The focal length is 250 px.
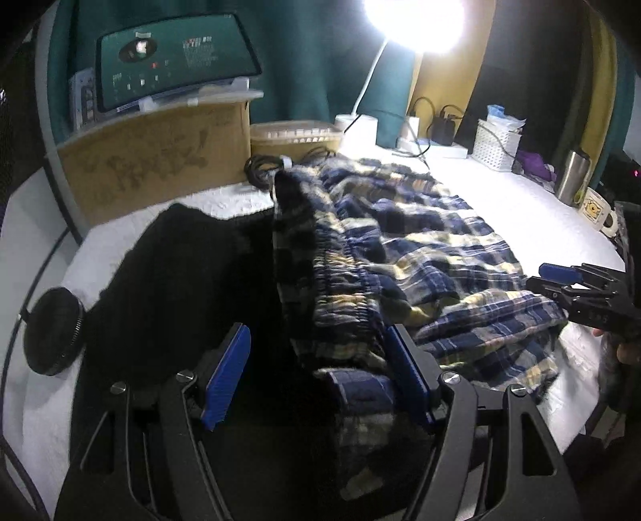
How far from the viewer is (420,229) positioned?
0.660ft

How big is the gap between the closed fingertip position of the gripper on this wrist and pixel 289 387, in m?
0.041

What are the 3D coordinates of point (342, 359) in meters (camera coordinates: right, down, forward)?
(0.011, 0.043, 0.107)

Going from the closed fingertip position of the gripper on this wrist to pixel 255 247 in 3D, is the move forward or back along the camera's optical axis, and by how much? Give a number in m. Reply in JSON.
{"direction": "forward", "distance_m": 0.077}

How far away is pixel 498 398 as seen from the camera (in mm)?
61

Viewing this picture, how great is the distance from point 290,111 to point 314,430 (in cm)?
48.4

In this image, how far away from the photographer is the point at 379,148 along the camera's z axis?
0.455 metres

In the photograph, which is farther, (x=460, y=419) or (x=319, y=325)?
(x=319, y=325)

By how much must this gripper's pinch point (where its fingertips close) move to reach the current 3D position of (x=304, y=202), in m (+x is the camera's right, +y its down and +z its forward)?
(-0.009, -0.074, 0.019)

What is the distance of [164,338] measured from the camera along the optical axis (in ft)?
0.452

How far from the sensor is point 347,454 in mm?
78

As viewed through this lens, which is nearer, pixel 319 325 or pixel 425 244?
pixel 319 325

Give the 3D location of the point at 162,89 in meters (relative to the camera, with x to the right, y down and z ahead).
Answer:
(-0.198, -0.224, 0.206)

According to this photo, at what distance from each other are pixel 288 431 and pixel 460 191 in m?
0.423

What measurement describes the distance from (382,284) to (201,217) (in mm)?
188

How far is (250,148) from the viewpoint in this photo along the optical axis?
30.9 cm

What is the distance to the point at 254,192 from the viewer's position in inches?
12.21

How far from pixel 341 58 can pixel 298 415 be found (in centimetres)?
50.0

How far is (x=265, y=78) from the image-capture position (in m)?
0.344

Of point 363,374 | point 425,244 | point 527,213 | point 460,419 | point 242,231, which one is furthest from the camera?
point 527,213

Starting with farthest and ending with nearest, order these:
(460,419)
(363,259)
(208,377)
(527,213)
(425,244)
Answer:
(527,213) → (425,244) → (363,259) → (208,377) → (460,419)

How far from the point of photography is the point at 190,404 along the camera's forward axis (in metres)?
0.064

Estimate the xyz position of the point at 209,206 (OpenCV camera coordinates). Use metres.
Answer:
(-0.137, -0.074, 0.284)

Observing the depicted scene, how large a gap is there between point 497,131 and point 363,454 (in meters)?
0.674

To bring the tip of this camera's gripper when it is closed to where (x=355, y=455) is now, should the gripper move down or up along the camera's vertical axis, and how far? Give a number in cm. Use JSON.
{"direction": "down", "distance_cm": 4.3}

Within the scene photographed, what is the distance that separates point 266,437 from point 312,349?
0.199 ft

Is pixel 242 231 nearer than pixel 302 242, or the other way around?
pixel 302 242
